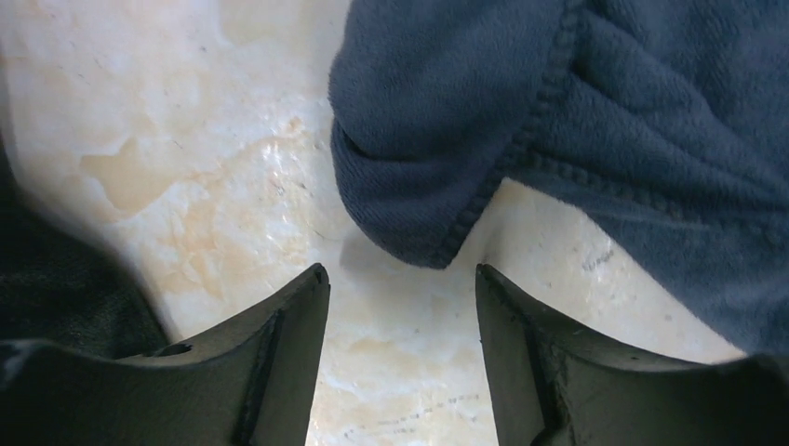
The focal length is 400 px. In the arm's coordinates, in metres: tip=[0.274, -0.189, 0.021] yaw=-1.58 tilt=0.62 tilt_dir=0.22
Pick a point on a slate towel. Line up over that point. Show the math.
Slate towel: at (609, 101)
Where the gripper would land: (405, 265)
Gap right in the image ≈ 0.062 m
Gap up in the image ≈ 0.062 m
Image right, in the arm's axes = (cos(yaw), sin(yaw)) = (cos(-1.58), sin(-1.58)) = (-0.009, -1.000)
Image up, in the arm's axes = (-sin(yaw), cos(yaw)) = (1.000, -0.009)
Move = gap right × image right + gap up × image up = 0.062 × (-0.009, -1.000) + 0.062 × (1.000, -0.009) = (0.061, -0.063) m
Goal = tip + move = (0.274, -0.189) + (0.061, -0.063) = (0.335, -0.252) m
Length of the move = √(0.061² + (-0.063)²) = 0.088 m
Lined up already (within 0.02 m)? 0.088 ≥ 0.02, so no
